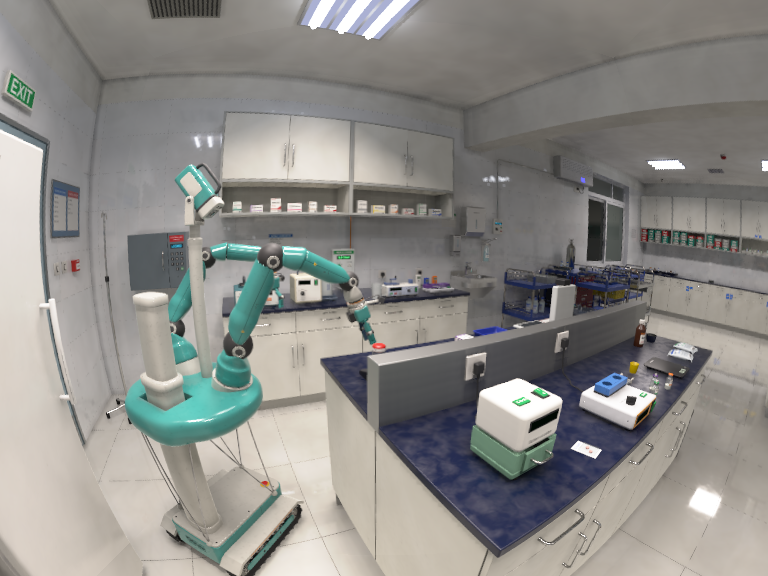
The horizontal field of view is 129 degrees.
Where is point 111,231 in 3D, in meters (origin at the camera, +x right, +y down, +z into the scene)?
(-2.325, -0.482, 2.227)

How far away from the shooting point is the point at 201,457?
1.81m

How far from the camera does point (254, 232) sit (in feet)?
9.25

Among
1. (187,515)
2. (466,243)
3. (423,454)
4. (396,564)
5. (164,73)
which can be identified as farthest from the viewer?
(466,243)

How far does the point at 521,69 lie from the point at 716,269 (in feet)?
20.88

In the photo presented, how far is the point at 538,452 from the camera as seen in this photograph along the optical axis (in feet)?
2.22

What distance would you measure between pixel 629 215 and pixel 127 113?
8.31 meters

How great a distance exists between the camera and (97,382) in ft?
6.87

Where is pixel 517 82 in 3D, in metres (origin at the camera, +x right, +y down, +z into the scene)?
(1.259, -1.938, 2.636)

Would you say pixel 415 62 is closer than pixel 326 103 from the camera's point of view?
Yes

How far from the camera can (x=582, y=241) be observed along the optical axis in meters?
4.99

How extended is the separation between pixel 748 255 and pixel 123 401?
9767 millimetres

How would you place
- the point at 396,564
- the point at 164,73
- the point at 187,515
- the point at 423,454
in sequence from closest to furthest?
1. the point at 423,454
2. the point at 396,564
3. the point at 187,515
4. the point at 164,73

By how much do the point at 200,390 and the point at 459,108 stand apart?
380.2 centimetres

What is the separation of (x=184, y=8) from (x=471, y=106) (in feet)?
10.07

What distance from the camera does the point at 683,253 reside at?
539.1cm

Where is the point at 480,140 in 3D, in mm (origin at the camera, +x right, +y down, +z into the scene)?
(1058, -1617, 3392)

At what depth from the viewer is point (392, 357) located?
0.97 meters

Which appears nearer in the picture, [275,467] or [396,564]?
[396,564]

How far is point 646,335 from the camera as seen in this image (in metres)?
1.59

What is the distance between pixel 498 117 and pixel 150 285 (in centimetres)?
360.3

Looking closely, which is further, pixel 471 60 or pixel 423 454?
pixel 471 60

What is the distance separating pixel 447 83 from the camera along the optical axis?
285.3 cm
